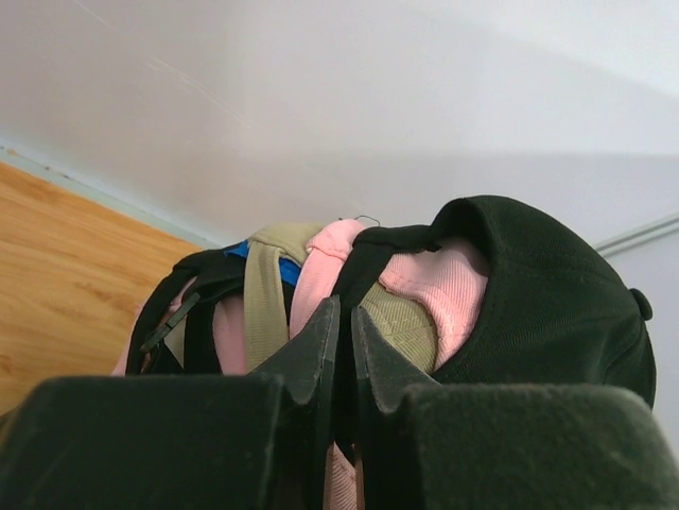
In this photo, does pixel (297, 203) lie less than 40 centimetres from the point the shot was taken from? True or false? false
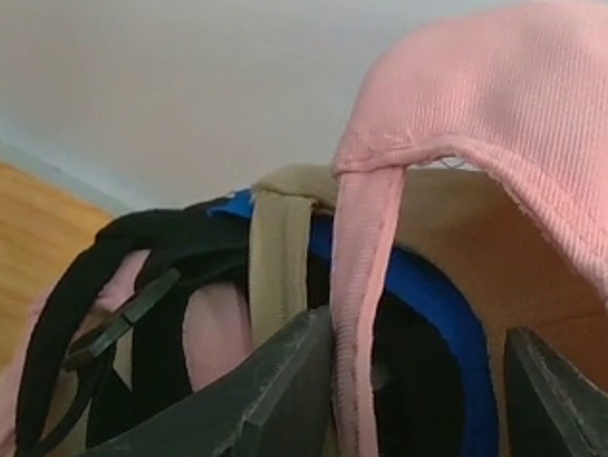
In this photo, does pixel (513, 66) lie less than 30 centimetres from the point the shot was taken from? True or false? true
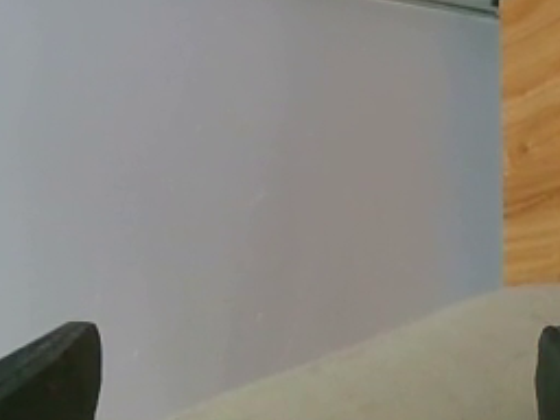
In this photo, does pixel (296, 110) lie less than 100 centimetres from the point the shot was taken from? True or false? true
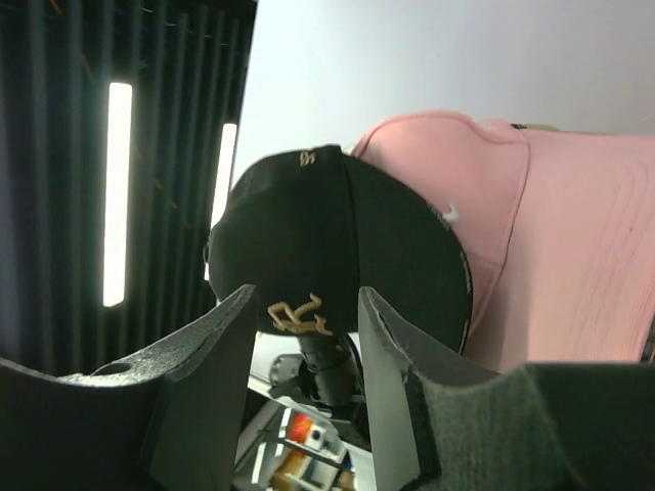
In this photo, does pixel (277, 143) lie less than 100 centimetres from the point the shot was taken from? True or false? true
